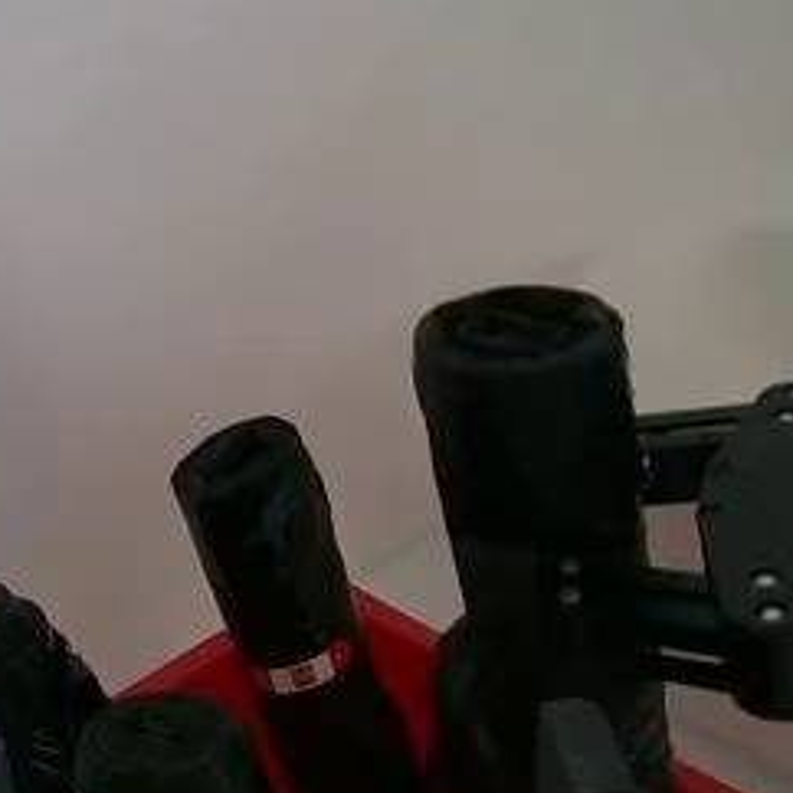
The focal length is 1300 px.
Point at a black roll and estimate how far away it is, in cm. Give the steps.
Location: (250, 489)
Opposite edges: (245, 663), (359, 621)
Size in the image = √((359 − 245)² + (663 − 621)²) = 121 px
Actual size ≈ 3.9 cm
Depth = focal length × actual size / size in the image = 1300 × 3.9 / 121 = 41.9 cm
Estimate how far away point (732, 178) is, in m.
0.708
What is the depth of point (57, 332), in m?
0.532
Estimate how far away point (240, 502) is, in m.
0.390
